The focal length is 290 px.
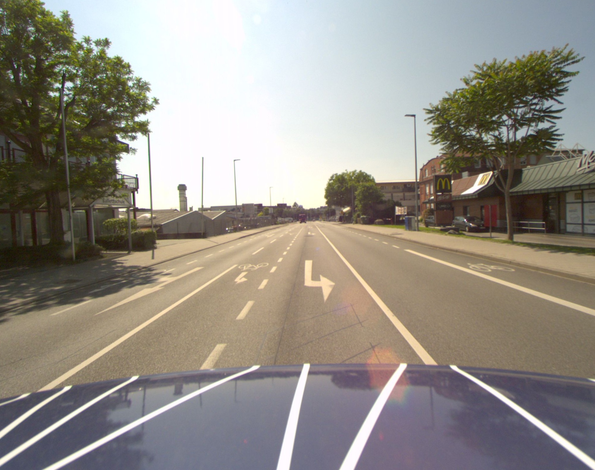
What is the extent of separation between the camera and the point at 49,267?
12.0 m

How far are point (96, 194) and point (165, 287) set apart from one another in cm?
711

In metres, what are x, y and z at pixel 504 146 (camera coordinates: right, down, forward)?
(9.34, -3.99, 12.36)

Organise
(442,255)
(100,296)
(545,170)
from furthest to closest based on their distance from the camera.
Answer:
(545,170) → (442,255) → (100,296)

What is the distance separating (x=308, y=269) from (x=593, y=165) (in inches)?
801

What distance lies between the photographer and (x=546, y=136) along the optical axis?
11.9 m

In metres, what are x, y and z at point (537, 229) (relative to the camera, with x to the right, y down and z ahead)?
(19.53, -0.44, 22.55)

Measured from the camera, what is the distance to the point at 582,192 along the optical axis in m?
18.0

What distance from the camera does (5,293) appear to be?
7.94 meters

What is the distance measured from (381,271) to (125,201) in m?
14.2

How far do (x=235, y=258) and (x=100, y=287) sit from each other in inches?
208

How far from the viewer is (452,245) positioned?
13.3 meters

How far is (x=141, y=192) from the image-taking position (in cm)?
2317

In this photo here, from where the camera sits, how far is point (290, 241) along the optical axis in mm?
20260

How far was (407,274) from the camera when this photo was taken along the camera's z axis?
7.97 m

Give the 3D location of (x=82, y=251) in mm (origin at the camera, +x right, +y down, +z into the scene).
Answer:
(-9095, 678, 12503)

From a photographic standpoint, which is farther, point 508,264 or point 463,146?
point 463,146

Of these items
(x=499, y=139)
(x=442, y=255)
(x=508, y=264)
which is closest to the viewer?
(x=508, y=264)

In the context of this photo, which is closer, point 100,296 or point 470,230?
point 100,296

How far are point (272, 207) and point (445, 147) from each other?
55474 millimetres

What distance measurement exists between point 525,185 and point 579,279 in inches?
802

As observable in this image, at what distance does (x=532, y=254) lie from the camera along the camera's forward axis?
9.57 m
